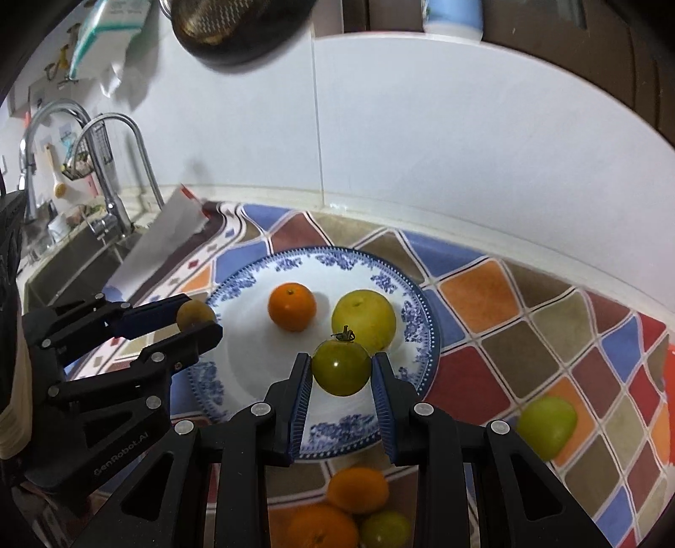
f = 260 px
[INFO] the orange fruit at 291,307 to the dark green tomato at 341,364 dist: 11 cm
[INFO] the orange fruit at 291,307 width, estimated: 4 cm
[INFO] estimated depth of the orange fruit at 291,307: 21 cm
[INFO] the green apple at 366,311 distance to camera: 18 cm
